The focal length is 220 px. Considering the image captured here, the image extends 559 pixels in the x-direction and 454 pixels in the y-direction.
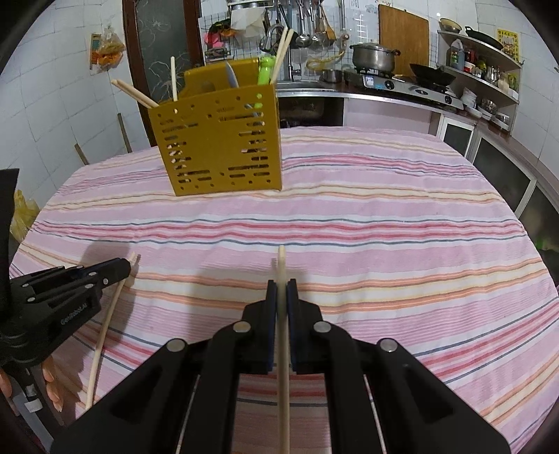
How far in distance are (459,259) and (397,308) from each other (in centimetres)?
9.6

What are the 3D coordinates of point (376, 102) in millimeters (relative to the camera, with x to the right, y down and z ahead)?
(470, -619, 839)

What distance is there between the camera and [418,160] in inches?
11.68

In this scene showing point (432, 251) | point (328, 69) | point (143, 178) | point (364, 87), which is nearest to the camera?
point (432, 251)

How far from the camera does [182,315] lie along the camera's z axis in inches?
5.94

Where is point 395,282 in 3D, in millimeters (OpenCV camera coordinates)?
(95, 44, 157)

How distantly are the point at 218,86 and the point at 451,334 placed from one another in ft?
1.23

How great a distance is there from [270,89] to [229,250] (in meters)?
0.17

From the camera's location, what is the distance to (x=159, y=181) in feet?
1.00

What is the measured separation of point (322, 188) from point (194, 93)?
22.3 centimetres

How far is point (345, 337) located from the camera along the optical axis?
0.07 m

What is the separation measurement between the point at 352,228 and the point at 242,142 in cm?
15.1

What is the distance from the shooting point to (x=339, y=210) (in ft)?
0.73

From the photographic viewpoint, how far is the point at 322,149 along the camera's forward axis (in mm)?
323

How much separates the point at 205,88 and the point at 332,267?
277 millimetres

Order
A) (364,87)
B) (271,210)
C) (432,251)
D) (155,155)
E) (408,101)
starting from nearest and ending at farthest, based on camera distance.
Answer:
(432,251)
(271,210)
(155,155)
(408,101)
(364,87)

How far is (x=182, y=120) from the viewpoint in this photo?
0.20 m

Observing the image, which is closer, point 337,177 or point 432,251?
point 432,251

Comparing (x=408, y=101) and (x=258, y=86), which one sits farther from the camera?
(x=408, y=101)

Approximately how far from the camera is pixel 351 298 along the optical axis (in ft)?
0.50

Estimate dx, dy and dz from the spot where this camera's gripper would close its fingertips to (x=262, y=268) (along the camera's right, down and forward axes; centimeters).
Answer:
(-1.6, -0.3, 5.1)

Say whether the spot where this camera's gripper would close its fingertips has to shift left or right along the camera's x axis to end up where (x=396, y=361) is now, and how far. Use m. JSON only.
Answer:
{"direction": "right", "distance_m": 0.036}

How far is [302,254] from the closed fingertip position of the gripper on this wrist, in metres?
0.06

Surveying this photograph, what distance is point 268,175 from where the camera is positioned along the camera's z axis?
254 mm

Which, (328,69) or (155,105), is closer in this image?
(155,105)

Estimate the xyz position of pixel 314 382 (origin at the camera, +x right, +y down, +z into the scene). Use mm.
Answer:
(22, 98, 112)

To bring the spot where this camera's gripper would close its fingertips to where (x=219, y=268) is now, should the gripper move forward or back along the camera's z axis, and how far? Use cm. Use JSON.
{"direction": "forward", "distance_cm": 5.4}
